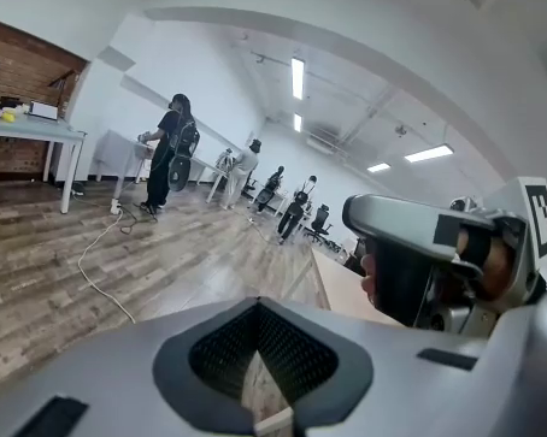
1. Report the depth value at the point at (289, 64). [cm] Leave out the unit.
266.4
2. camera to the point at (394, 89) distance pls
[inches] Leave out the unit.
87.6
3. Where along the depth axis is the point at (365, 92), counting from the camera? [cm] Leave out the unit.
272.4
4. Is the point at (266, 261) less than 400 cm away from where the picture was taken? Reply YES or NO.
YES
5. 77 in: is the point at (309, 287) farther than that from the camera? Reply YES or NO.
YES
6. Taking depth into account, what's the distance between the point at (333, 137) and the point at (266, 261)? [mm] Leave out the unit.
4658
